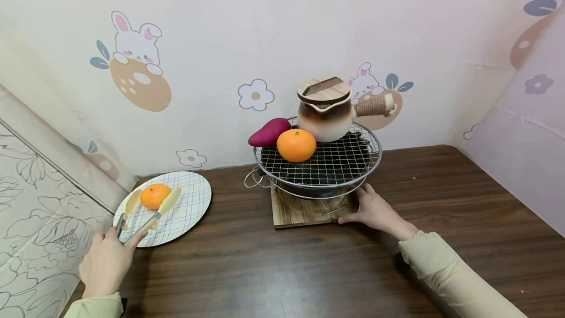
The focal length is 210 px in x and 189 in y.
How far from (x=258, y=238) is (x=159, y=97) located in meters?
0.420

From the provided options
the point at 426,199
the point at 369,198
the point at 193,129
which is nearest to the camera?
the point at 369,198

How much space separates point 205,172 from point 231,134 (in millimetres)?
159

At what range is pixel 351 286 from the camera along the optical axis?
1.252ft

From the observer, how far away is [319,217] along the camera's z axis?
0.464 metres

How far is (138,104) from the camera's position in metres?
0.485

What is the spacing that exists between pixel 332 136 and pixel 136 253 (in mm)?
523

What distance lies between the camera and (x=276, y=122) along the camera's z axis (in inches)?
17.39

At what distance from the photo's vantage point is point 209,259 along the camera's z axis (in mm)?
443

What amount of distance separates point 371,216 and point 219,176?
1.400 feet

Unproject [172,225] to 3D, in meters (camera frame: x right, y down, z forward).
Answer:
(-0.255, 0.179, 0.508)

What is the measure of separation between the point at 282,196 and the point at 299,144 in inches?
7.60

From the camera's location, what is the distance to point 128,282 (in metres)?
0.424

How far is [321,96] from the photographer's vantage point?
0.371 m

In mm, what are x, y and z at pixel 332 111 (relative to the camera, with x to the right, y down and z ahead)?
(111, -102, 396)

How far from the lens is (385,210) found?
396 mm

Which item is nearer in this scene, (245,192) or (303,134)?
(303,134)

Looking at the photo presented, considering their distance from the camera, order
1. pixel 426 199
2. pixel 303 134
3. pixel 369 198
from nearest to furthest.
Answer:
pixel 303 134 → pixel 369 198 → pixel 426 199

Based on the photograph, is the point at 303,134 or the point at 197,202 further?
the point at 197,202

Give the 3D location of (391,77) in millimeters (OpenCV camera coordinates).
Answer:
(271, -211, 478)

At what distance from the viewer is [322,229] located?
18.49 inches

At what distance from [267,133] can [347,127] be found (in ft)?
0.537

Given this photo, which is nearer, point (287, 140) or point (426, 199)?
point (287, 140)
